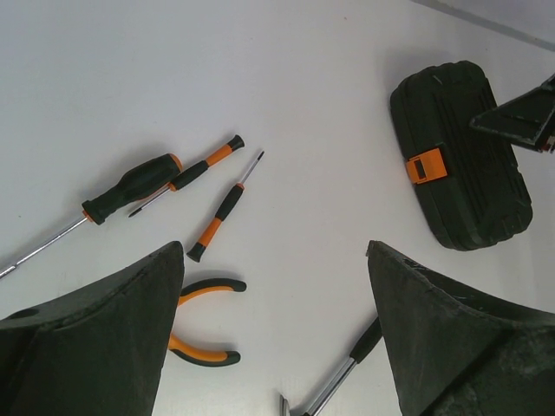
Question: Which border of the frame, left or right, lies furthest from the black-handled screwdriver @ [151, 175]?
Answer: Right

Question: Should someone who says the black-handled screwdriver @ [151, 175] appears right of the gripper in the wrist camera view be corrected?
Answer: Yes

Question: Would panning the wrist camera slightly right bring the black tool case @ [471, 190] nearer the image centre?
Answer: Yes

